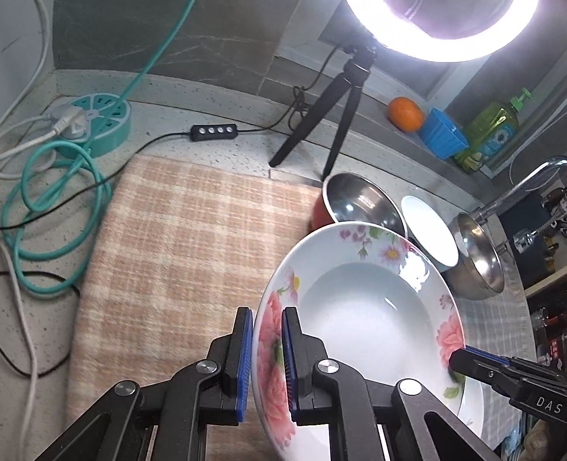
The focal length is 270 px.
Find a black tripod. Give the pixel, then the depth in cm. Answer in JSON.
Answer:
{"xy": [357, 70], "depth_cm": 27.0}

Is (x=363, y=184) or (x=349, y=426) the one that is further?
(x=363, y=184)

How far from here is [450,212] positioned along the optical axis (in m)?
0.573

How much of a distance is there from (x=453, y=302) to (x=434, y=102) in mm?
535

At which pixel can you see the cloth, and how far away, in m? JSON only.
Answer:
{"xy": [186, 253], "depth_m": 0.224}

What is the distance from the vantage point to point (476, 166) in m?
0.523

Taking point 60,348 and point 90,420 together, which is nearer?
point 90,420

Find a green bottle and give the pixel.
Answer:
(490, 131)

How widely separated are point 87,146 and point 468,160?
2.381 feet

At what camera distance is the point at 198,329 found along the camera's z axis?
19.5cm

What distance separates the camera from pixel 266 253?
259mm

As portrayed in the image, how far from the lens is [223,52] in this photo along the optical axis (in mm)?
315

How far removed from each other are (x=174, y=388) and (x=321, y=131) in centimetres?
43.7

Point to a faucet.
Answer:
(542,183)

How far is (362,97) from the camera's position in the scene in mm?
472

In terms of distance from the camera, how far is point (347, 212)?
309 mm

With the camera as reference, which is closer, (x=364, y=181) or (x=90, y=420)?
(x=90, y=420)

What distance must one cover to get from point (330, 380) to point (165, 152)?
1.082ft

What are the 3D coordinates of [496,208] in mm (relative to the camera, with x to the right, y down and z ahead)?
(406, -48, 388)

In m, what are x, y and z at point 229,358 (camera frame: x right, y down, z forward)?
(-0.018, 0.043, 0.082)

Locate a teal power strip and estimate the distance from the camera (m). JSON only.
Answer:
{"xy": [98, 122], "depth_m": 0.261}

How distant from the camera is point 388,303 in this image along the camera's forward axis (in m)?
0.183
